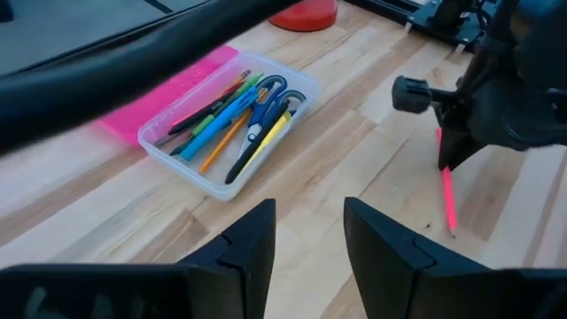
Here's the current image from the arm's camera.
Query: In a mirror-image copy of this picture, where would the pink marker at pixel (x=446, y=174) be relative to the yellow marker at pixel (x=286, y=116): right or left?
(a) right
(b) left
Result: (b) left
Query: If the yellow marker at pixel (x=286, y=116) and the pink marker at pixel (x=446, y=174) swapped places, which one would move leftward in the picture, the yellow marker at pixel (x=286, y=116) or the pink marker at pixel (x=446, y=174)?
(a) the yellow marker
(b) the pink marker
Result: (b) the pink marker
